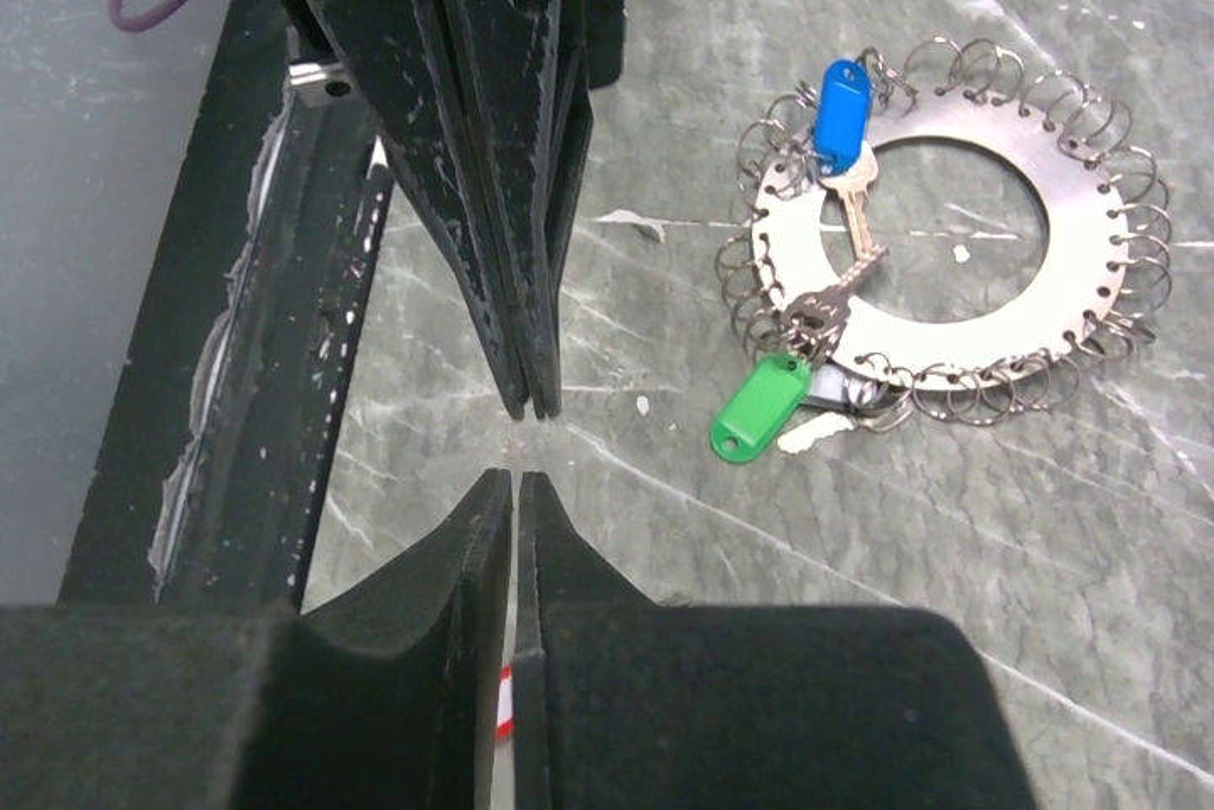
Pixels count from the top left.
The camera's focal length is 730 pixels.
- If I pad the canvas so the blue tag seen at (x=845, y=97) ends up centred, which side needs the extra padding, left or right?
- right
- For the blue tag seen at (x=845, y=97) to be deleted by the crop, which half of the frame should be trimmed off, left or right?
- right
